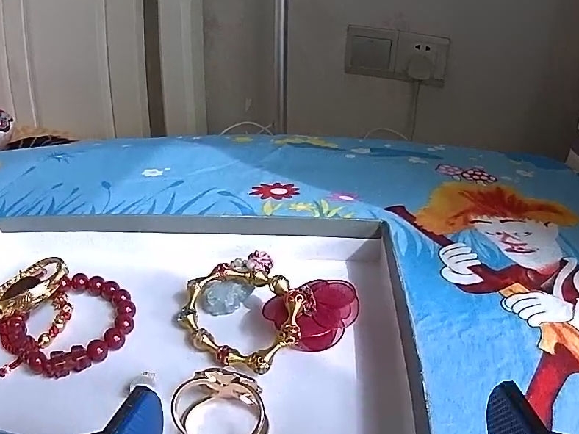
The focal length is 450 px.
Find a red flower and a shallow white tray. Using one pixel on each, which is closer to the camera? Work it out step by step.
Red flower: at (276, 189), depth: about 38.7 cm
Shallow white tray: at (350, 424), depth: about 19.6 cm
Compare the depths: 19.6 < 38.7
Closer to the camera: shallow white tray
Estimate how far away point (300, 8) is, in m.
0.689
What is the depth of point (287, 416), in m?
0.199
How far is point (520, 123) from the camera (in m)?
0.726
